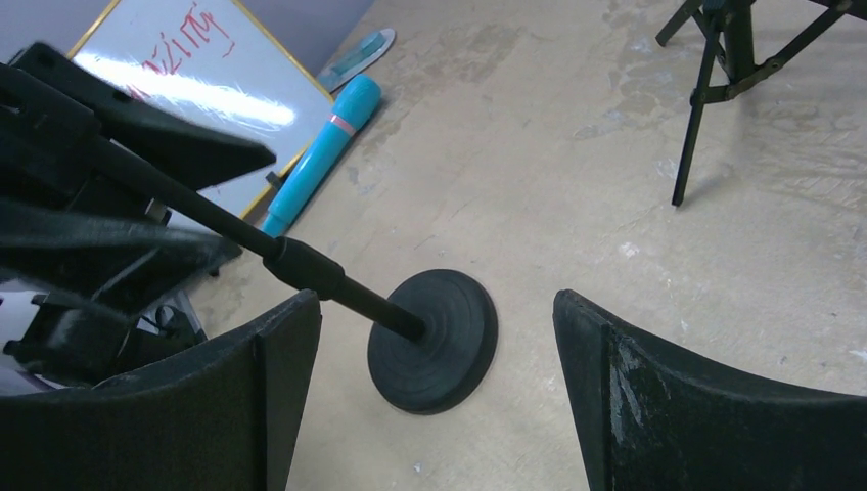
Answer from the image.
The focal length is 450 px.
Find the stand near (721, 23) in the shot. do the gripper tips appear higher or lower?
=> lower
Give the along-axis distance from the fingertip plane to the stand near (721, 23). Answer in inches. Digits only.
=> 6.1
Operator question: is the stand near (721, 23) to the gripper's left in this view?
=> no
